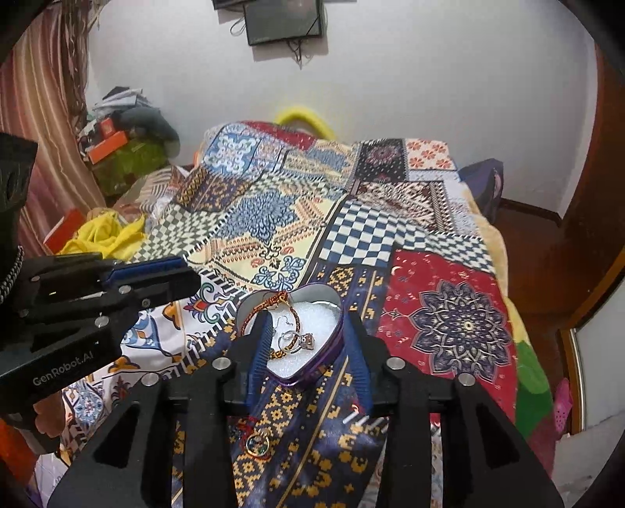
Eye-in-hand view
Where in the image can you see the bedspread? Write "not visible" for anything that's not in the picture. -> (430, 313)
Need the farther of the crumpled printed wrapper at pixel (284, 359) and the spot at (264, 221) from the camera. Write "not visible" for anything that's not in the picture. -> not visible
Depth reading at the heart-shaped tin, in centimeters? Round it. Write "not visible" for anything that's not in the picture. -> About 22cm
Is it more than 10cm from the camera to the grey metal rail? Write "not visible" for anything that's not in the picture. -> not visible
between the spot at (294, 145) and the spot at (257, 305) which is further from camera -> The spot at (294, 145)
